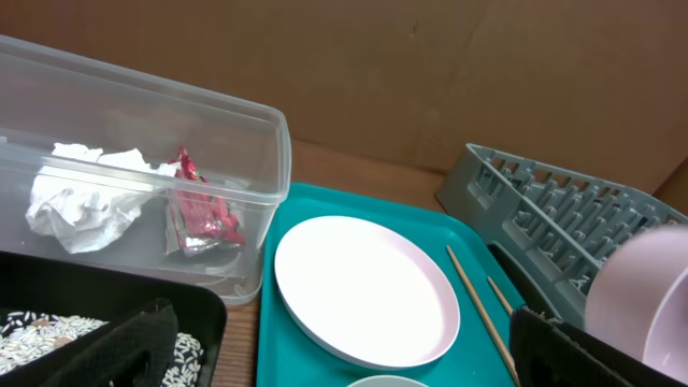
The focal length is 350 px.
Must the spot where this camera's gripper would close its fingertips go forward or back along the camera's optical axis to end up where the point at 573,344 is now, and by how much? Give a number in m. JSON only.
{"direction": "back", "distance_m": 0.025}

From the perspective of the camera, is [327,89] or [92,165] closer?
[92,165]

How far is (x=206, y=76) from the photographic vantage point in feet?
1.774

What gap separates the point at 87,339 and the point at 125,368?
0.45 inches

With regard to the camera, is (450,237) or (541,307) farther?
(450,237)

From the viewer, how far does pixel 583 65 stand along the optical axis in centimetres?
63.8

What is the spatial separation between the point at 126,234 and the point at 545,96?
2.323 feet

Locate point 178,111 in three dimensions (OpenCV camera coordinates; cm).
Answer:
(-18.0, -9.0, 37.5)

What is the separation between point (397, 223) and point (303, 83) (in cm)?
27.3

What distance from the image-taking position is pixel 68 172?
219 millimetres

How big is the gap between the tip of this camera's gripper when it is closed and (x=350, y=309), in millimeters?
238

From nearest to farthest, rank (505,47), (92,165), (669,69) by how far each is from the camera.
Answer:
(92,165)
(505,47)
(669,69)

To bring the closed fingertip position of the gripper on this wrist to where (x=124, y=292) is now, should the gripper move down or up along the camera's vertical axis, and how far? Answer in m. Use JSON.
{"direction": "down", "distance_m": 0.032}

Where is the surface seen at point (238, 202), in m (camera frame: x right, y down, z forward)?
(-0.076, 0.006, 0.249)

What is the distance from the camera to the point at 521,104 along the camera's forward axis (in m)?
0.659

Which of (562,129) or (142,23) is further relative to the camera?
(562,129)

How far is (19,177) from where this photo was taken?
21.4 cm

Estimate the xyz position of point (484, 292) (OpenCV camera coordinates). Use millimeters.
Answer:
(165, 117, 414)

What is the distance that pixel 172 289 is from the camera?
0.234 metres

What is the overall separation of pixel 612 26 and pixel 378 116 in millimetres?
438

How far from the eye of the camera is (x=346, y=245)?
392mm

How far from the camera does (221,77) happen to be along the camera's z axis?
54.4cm

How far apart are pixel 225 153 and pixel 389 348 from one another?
0.276m

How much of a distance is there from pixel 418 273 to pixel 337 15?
0.391 meters

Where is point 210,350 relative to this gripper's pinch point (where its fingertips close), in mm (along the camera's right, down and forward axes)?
(-91, 72, 140)

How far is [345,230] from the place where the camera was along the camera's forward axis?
403 mm

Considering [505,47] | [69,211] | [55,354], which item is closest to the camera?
[55,354]
